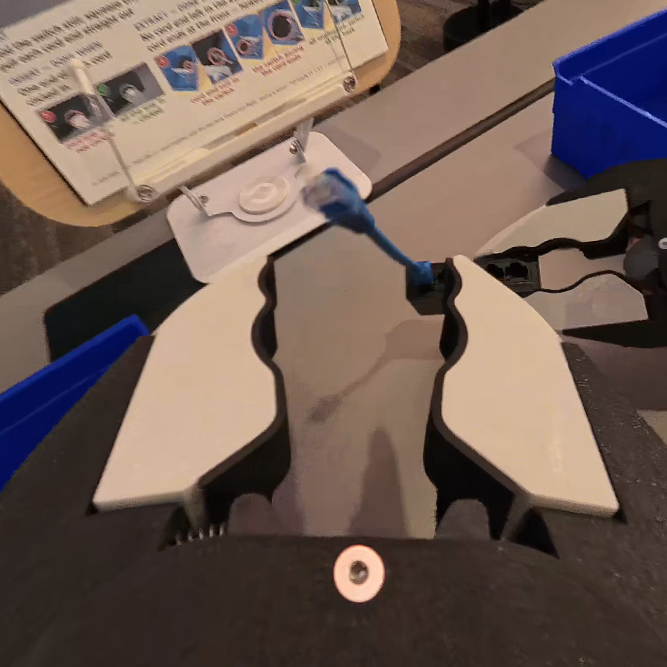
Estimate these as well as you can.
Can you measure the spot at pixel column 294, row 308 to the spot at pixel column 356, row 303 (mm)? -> 62
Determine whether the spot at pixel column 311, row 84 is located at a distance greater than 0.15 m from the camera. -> Yes
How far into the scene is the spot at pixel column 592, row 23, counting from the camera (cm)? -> 51.8
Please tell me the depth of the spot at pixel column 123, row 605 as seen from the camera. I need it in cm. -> 5.2
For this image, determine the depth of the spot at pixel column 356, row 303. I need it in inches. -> 15.4
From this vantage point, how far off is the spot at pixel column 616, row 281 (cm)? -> 20.2
